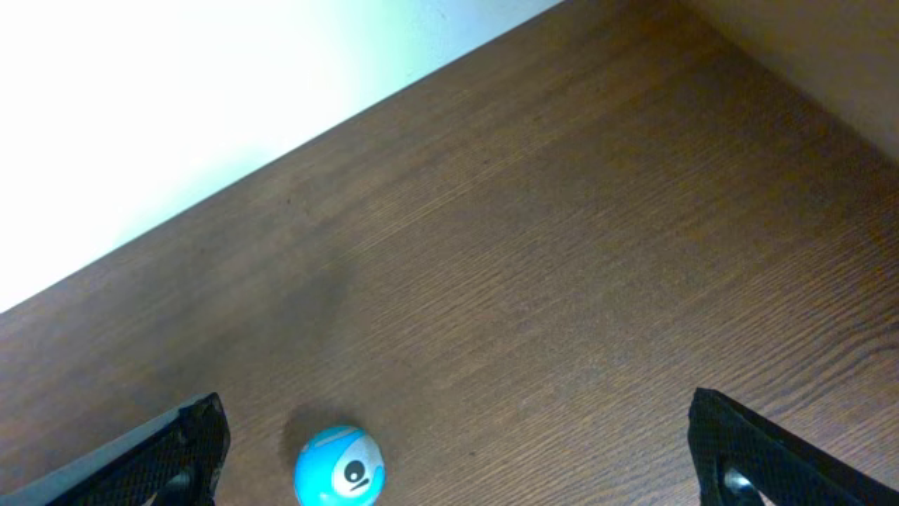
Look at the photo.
For alignment with the blue ball, how much vertical motion in the tool frame does the gripper need? Answer in a sentence.
Answer:
It's 17.0 centimeters down.
Align with the blue ball: left or right? Tell me briefly.
Answer:
Left for the blue ball.
Distance from the jaw tips to the blue ball along the approach axis? Answer in a sentence.
Answer:
That'd be 12.6 centimeters.
